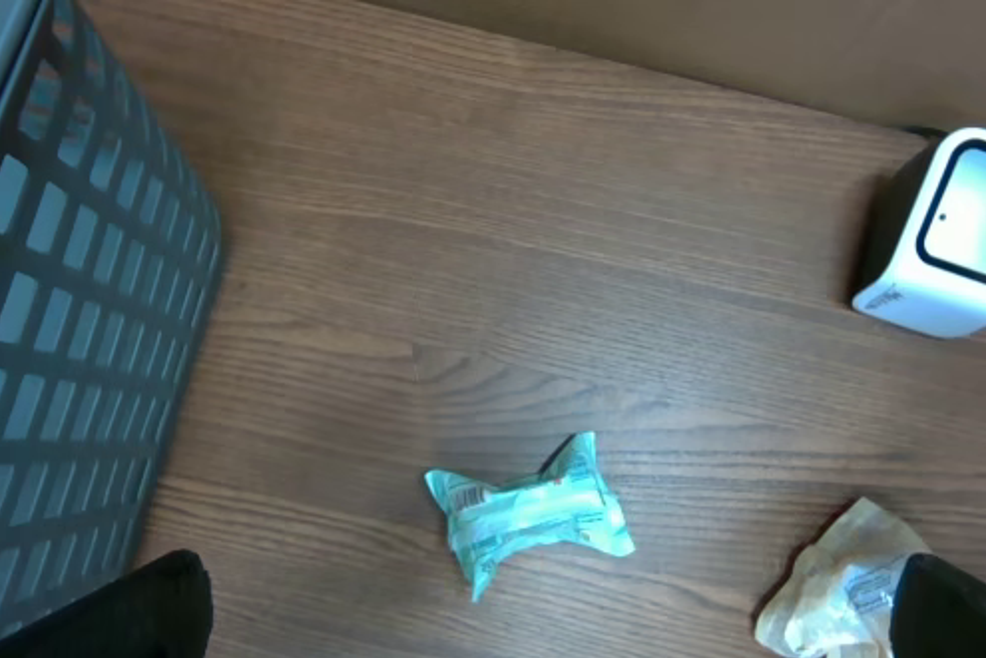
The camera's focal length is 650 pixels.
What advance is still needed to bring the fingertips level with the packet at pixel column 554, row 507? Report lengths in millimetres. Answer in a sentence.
The along-axis distance from the fingertips to the packet at pixel column 554, row 507 works out to 254 millimetres.

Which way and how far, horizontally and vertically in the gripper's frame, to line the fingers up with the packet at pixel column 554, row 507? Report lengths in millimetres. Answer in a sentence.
In the gripper frame, pointing the fingers straight at the packet at pixel column 554, row 507 calls for a shift of 7 millimetres to the right and 189 millimetres down.

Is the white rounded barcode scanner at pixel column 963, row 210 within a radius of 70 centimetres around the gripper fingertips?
Yes

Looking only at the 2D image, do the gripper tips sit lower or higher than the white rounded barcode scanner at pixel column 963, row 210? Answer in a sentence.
The gripper tips are lower in the 2D image.

